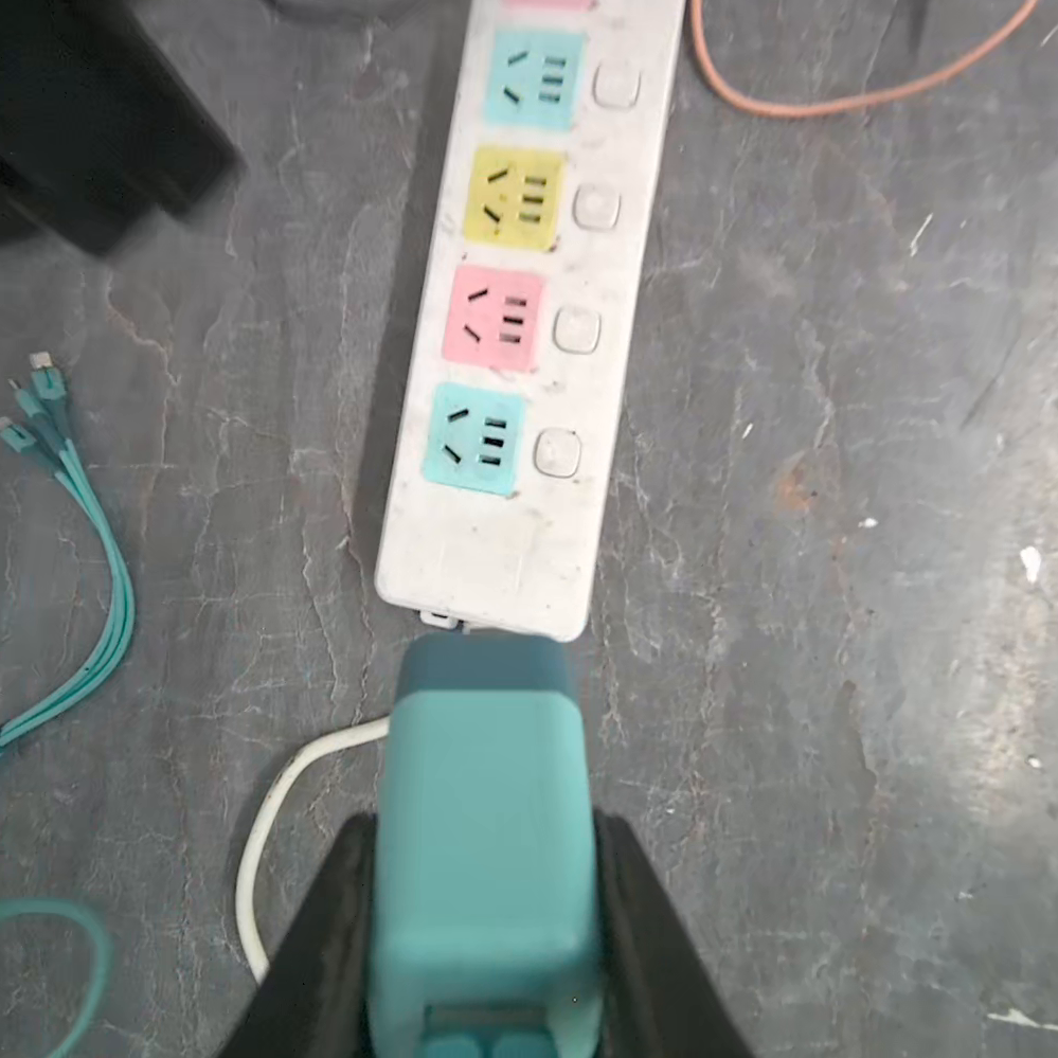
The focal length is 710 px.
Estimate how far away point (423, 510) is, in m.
0.259
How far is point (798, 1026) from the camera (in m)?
0.256
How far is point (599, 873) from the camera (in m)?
0.083
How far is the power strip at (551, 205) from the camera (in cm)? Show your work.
Real span ≈ 7.7 cm
Endpoints: (440, 187), (648, 221)
Apparent span = √((648 - 440)² + (221 - 187)²) = 211 px
Depth = focal length · real span / apparent span = 710 · 7.7 / 211 = 25.9 cm
